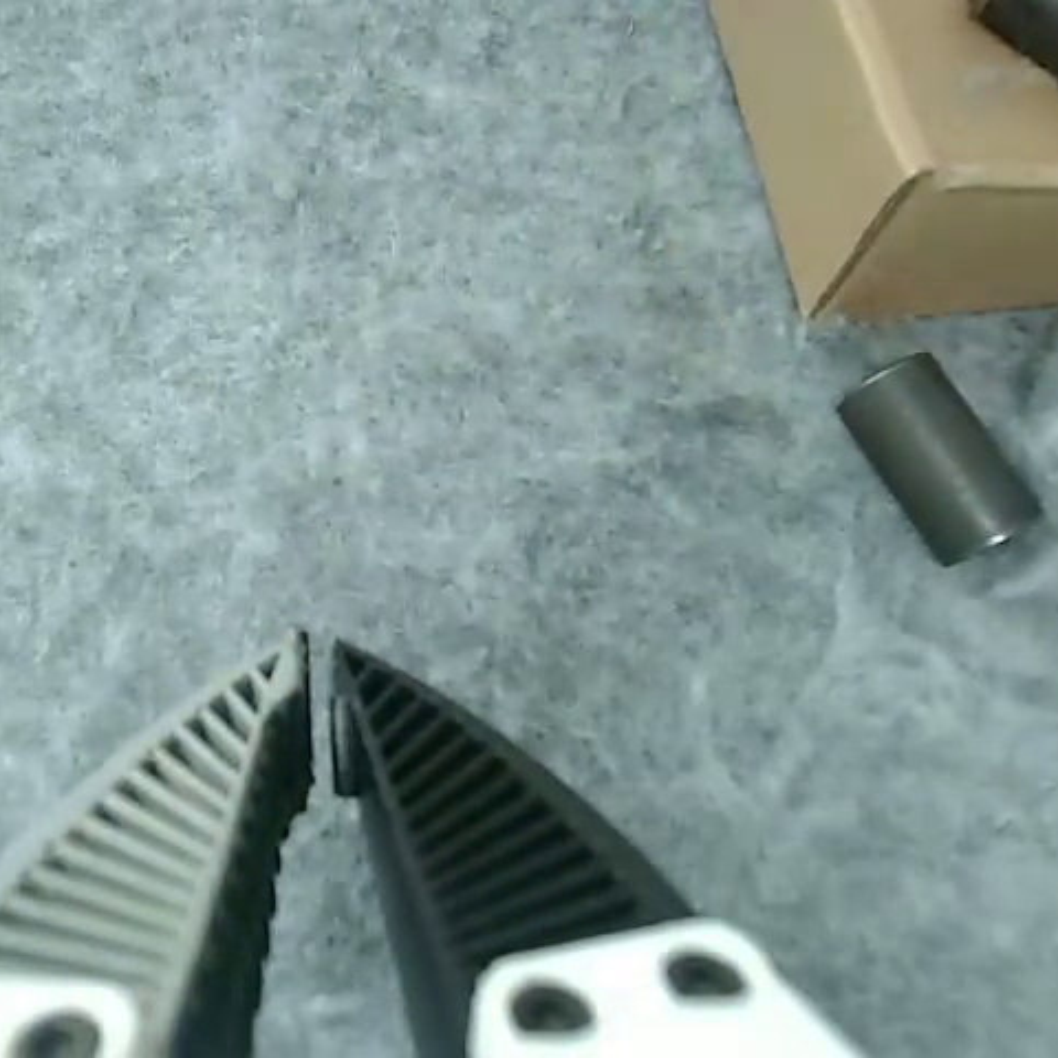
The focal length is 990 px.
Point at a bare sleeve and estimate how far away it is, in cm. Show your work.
Position in the image: (942, 459)
Endpoints: (878, 371), (998, 543)
Span in pixels = sqrt((998 - 878)^2 + (543 - 371)^2) = 210 px
Physical span: about 3.2 cm
Distance = focal length * physical span / span in pixels = 990 * 3.2 / 210 = 15.1 cm
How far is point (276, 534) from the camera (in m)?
0.16
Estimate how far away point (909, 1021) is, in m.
0.14
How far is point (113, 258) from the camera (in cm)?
17.8
